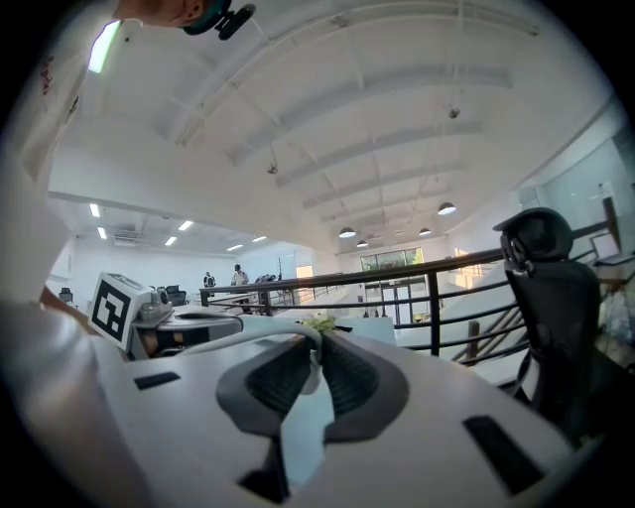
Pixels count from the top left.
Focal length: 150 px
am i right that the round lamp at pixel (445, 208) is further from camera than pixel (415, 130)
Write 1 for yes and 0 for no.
1
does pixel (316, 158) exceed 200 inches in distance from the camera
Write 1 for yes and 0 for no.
0
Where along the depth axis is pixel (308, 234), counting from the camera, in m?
That's 5.712 metres.
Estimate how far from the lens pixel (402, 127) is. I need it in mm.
The camera is 2416 millimetres from pixel (402, 127).
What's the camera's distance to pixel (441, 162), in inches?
Around 131.1 inches.
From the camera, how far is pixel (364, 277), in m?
The camera is 1.019 metres from pixel (364, 277).
